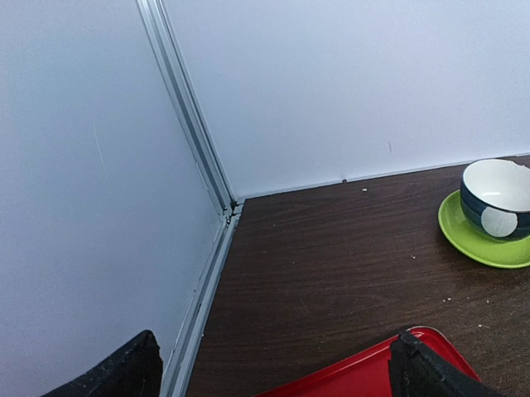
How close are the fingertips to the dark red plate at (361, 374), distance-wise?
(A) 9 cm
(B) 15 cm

(B) 15 cm

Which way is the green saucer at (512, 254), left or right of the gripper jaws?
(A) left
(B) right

(B) right

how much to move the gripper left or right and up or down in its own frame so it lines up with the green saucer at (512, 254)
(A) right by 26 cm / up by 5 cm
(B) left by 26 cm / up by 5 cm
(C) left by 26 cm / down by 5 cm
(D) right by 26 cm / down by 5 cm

(D) right by 26 cm / down by 5 cm

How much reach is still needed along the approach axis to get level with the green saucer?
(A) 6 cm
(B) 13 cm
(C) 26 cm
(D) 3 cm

(B) 13 cm

